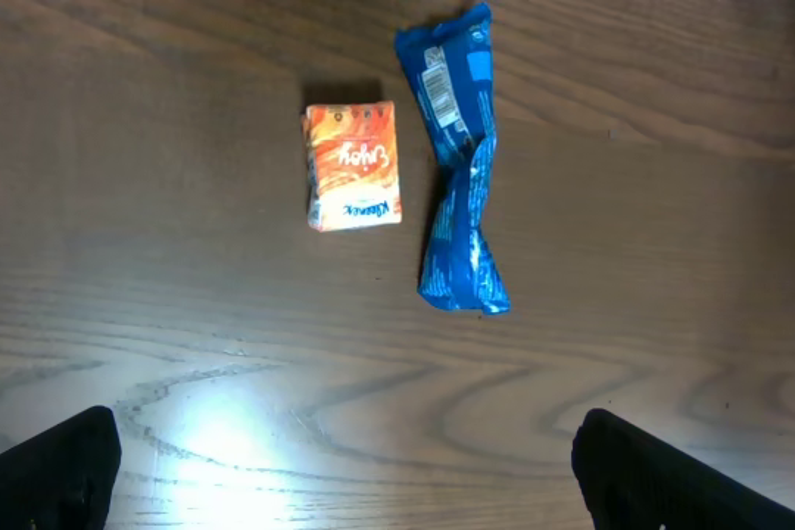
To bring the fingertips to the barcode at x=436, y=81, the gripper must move 5.7 cm to the right, 4.5 cm up and 24.2 cm forward.
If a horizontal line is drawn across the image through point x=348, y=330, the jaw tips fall below it.
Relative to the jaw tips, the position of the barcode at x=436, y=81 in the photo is higher.
